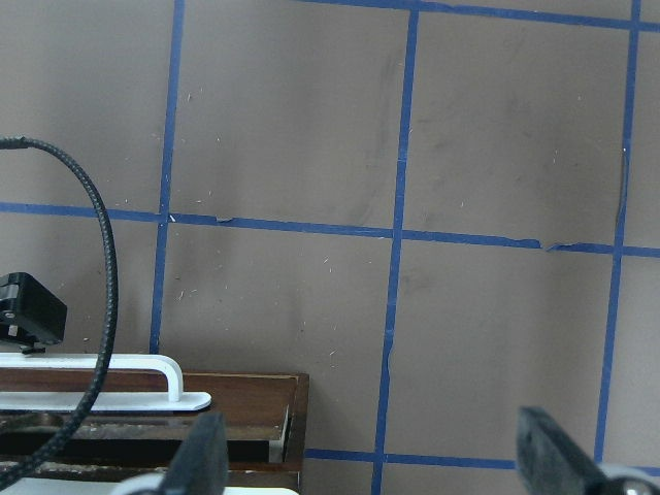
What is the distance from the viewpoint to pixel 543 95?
50.2cm

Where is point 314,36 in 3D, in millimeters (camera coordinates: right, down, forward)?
(-18, -219, 493)

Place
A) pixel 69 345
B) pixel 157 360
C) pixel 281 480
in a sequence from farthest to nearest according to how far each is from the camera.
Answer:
pixel 69 345, pixel 157 360, pixel 281 480

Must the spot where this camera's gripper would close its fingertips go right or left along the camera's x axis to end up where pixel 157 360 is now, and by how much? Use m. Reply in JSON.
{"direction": "left", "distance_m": 0.147}

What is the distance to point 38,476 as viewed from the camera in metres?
0.287

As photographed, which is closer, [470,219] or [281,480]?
[281,480]

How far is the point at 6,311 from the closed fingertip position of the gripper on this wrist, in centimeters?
26.4

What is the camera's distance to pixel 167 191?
49.4 centimetres

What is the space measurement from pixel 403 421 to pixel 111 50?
49.0 cm

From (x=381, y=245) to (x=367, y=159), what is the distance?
0.091 meters

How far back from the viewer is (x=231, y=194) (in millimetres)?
496

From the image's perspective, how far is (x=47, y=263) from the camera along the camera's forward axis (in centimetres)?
49.3

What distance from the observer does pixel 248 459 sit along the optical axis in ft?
1.059

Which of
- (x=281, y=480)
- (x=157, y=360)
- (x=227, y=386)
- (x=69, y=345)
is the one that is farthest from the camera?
(x=69, y=345)

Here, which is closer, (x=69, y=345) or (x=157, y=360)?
(x=157, y=360)

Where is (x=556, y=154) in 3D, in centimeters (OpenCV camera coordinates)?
(23.7, -10.0, 50.4)

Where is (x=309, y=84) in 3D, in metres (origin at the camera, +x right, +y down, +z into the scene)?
(-0.022, -0.171, 0.495)

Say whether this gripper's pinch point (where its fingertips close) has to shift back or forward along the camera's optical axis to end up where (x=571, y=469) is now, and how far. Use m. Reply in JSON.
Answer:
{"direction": "back", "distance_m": 0.049}

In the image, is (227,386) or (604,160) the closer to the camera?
(227,386)

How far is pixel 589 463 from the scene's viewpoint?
0.367ft

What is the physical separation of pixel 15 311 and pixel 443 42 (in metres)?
0.451

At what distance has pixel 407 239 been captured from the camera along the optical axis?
0.502 metres

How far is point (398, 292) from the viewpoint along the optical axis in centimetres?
50.3

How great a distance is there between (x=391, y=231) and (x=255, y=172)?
6.07 inches

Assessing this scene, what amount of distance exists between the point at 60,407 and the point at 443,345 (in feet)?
1.161

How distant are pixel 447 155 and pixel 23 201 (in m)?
0.440

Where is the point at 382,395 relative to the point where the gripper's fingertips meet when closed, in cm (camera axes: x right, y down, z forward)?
(4.1, 9.7, 34.5)
